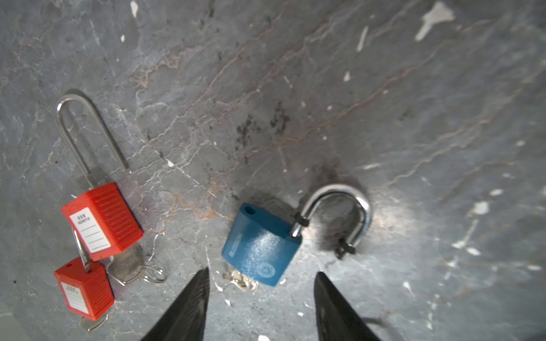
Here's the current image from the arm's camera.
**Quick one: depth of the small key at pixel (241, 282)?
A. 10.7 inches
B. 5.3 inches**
B

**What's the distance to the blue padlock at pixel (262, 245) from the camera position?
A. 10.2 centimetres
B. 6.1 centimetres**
A

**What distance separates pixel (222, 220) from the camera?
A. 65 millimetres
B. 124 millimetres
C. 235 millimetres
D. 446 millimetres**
B

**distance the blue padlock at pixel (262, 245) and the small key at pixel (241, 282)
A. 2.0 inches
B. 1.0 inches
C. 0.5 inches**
A

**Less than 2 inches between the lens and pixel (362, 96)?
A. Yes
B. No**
B

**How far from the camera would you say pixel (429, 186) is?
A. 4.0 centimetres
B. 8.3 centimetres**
B

